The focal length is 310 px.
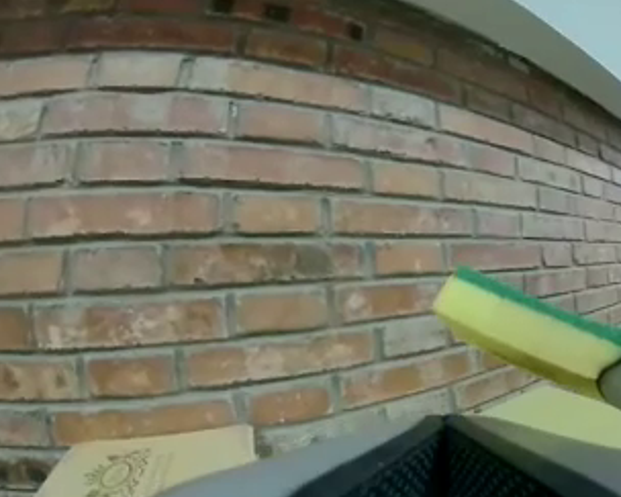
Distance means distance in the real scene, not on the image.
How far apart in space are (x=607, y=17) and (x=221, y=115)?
85.7cm

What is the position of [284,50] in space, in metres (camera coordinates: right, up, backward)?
(-0.050, 0.265, -0.401)

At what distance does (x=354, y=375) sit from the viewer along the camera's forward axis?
0.389 metres

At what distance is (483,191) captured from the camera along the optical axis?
45.5 centimetres

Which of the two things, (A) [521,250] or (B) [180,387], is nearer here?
(B) [180,387]

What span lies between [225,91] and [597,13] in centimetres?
77.6

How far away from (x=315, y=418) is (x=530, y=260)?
0.458 metres

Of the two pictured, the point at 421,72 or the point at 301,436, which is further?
the point at 421,72

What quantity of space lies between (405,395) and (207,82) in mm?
489

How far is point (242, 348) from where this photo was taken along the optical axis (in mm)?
368

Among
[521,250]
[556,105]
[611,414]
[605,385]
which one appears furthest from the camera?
[556,105]

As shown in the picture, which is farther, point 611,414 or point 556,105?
point 556,105

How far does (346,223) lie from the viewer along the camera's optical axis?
40.3cm

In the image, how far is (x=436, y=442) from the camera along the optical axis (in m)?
0.085

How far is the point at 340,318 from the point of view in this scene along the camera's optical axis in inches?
15.47

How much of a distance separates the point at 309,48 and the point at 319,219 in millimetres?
243

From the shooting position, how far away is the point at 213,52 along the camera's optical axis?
383mm

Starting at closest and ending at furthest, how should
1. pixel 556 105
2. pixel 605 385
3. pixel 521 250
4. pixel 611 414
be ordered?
1. pixel 605 385
2. pixel 611 414
3. pixel 521 250
4. pixel 556 105

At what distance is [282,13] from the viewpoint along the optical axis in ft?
1.319

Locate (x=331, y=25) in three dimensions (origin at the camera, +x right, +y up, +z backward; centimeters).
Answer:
(0.9, 32.7, -41.6)

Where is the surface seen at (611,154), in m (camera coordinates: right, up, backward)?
(0.800, 0.294, -0.565)

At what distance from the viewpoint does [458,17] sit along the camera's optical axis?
0.404 metres

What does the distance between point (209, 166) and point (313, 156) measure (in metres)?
0.125
